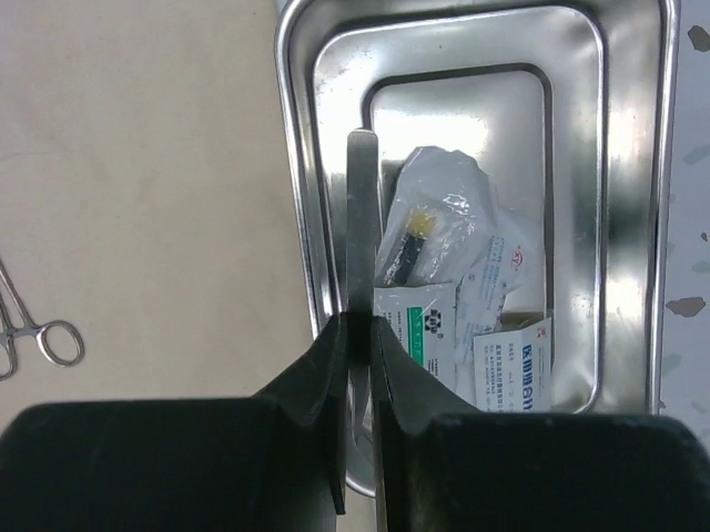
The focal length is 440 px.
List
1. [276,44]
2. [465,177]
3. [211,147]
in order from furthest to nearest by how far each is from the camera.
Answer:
[211,147], [465,177], [276,44]

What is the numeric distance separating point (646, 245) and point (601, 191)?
0.041 m

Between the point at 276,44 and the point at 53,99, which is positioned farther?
the point at 53,99

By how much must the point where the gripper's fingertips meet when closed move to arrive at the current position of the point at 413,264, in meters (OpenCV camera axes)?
(0.026, -0.022, 0.073)

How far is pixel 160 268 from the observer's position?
0.238 meters

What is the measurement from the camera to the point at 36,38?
21.4 cm

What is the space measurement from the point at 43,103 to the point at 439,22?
0.668 ft

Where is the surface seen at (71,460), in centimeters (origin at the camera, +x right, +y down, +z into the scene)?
(-2.1, 1.3, 3.1)

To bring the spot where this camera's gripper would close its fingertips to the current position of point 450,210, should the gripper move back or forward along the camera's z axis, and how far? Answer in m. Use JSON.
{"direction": "forward", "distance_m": 0.059}

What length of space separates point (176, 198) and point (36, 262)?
9.0 centimetres

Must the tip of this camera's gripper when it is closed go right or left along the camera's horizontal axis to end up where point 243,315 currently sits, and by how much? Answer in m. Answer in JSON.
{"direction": "left", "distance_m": 0.066}

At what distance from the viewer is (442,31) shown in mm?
210

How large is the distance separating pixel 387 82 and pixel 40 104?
0.583ft

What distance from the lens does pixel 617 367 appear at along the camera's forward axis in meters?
0.231

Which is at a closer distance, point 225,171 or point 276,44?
point 276,44

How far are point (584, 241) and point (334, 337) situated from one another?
0.171 m

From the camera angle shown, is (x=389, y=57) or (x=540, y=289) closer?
(x=389, y=57)

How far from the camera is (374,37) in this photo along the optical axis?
21.1 centimetres

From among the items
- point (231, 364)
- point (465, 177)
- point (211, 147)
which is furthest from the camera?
point (231, 364)

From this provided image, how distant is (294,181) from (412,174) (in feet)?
0.191

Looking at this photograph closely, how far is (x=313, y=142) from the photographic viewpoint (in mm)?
221

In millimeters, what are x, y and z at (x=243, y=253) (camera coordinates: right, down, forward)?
(-65, -11, 235)

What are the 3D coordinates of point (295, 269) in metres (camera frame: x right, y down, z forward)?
(-0.037, -0.002, 0.236)

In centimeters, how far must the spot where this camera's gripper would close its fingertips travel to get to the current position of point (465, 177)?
9.5

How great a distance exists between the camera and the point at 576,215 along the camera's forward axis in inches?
8.97

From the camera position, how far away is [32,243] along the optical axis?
23.7 cm

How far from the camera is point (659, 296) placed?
19.1cm
